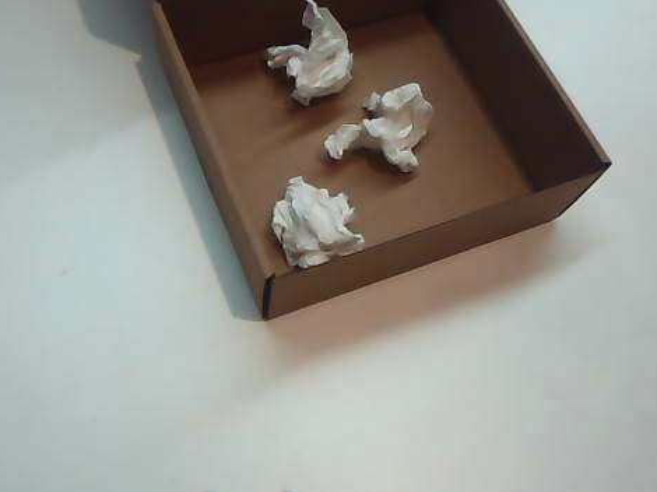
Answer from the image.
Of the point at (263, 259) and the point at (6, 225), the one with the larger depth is the point at (6, 225).
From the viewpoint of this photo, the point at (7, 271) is 34.8 centimeters away.
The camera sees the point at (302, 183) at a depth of 38.2 centimeters.
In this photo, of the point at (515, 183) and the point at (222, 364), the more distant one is the point at (515, 183).
